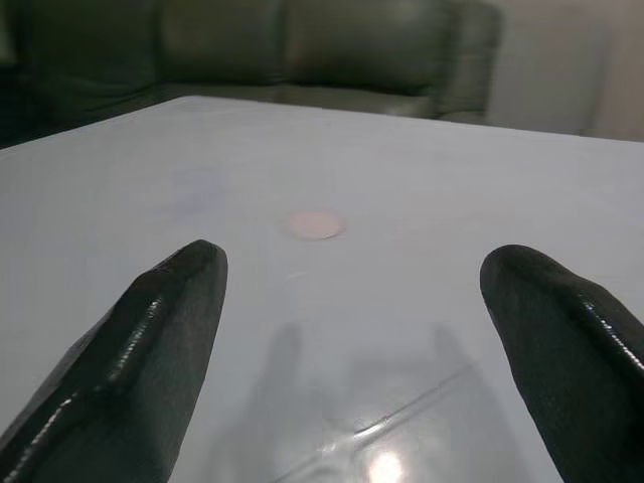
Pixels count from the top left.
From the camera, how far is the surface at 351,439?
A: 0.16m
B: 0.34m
A
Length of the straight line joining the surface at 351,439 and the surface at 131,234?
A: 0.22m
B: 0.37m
A
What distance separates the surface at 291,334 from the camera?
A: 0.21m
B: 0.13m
A
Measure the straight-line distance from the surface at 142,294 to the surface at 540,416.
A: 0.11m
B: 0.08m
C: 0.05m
B
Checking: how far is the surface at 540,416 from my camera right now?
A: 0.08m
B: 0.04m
A
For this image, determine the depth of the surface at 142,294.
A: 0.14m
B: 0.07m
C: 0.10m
B
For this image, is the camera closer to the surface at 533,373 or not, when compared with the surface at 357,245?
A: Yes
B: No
A
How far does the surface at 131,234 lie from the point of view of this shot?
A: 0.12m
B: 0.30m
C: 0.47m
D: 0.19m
B
